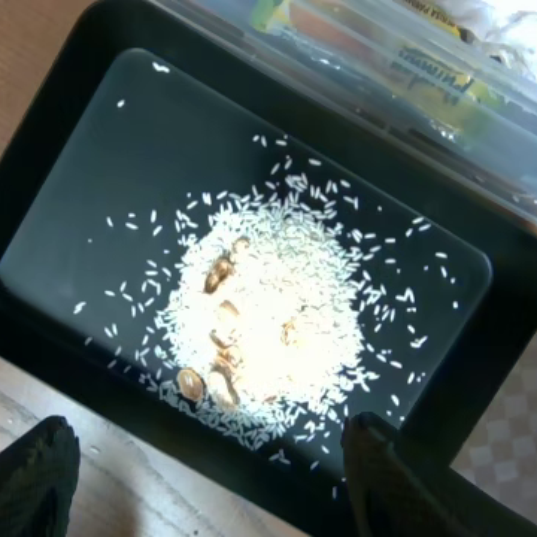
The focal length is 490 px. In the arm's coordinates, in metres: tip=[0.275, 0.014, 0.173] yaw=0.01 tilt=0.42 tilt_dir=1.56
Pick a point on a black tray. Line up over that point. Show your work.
Black tray: pixel (117, 157)
Going straight down, the gripper lands at: (199, 317)
Offset right in the picture ≈ -0.047 m
Offset up in the picture ≈ 0.089 m
Picture right, in the arm's axes = (cos(yaw), sin(yaw)) = (cos(0.01), sin(0.01)) = (1.000, 0.010)
Picture up, in the arm's axes = (-sin(yaw), cos(yaw)) = (-0.010, 1.000)
Move = offset right × picture right + offset up × picture up = -0.047 × (1.000, 0.010) + 0.089 × (-0.010, 1.000) = (-0.048, 0.089) m
Target = tip + move = (0.275, 0.014) + (-0.048, 0.089) = (0.227, 0.103) m
Distance to move = √((-0.048)² + 0.089²) = 0.101 m
Lined up before moving (within 0.02 m)? 0.101 ≥ 0.02, so no
